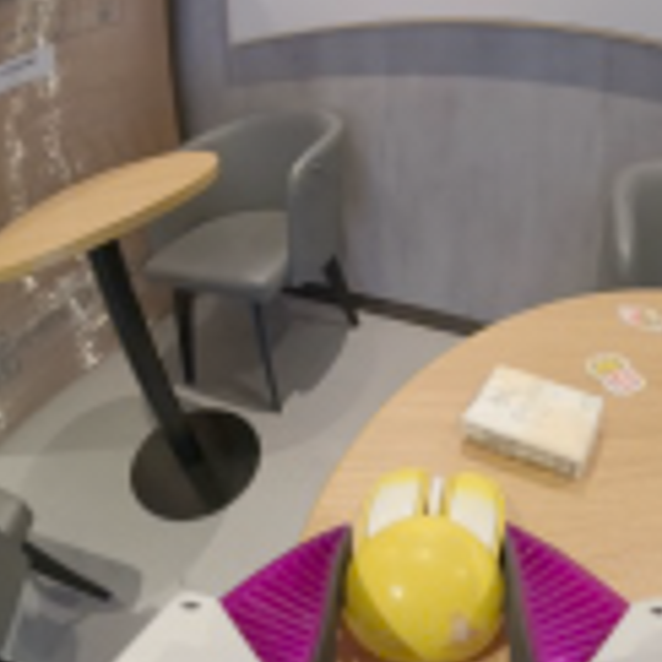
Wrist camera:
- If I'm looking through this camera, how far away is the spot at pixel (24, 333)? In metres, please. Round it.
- Roughly 1.5 m
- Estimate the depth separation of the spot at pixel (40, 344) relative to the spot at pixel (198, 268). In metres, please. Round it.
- Roughly 0.3 m
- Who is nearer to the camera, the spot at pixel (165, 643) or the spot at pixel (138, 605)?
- The spot at pixel (165, 643)
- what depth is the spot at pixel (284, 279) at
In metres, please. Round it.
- Roughly 1.3 m
